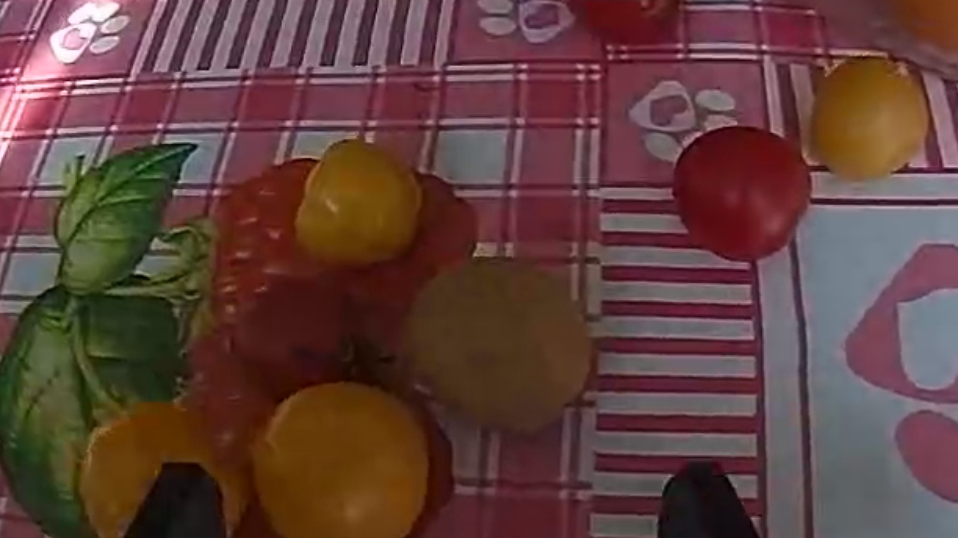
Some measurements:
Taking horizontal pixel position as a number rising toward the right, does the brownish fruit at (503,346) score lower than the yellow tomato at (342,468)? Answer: no
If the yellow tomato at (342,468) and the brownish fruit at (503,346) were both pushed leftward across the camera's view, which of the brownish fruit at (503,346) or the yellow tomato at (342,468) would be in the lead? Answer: the yellow tomato
